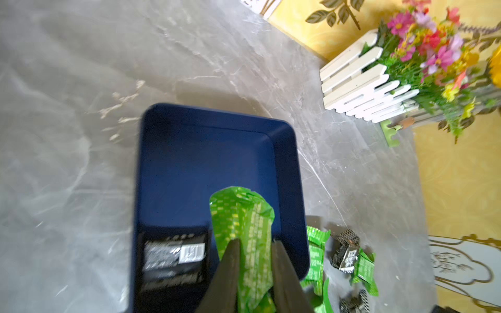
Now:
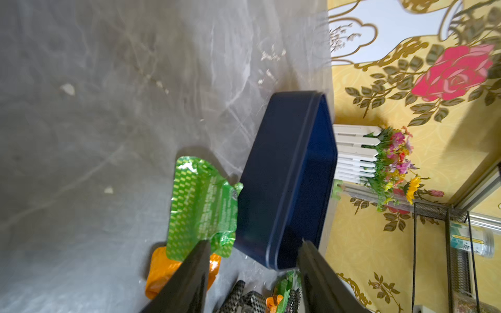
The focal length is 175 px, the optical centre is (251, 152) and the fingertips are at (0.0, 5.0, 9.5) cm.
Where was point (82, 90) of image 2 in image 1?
out of view
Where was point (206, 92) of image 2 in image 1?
[31, 200]
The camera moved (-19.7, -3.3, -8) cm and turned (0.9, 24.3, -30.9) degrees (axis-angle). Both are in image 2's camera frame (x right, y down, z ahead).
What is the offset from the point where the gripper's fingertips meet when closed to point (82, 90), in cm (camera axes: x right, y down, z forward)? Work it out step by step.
In image 1: out of view, so can't triangulate
Estimated depth ≈ 8.3 cm
Right of the camera ≈ -8.1 cm
Down from the camera ≈ -2.7 cm
From the fingertips = (right, down, depth) - fingertips = (-8.1, -2.7, 8.3) - (0.0, 5.0, 9.5) = (-8.1, -7.7, -1.2) cm
Between the fingers? no
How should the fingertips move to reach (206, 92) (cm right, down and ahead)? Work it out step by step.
In image 1: (31, 200)
Lens distortion: small
Corrected for the turn = (31, 200) rotated by (-0.9, -24.3, 30.9) degrees = (-420, -66)
Shift in x = -420 - 206 = -626 px
Pixels from centre = -420 - 251 = -671 px
Depth = (focal length × move right - pixels from centre × move ahead) / shift = (175 × (-19.7) - (-671) × (-8)) / (-626) = (-3447.5 - 5368) / (-626) = -8815.5 / (-626) = 14.1 cm
Right of the camera ≈ -3.7 cm
Down from the camera ≈ -4.5 cm
From the fingertips = (right, down, depth) - fingertips = (-3.7, -4.5, 14.1) - (0.0, 5.0, 9.5) = (-3.7, -9.5, 4.6) cm
Between the fingers? no
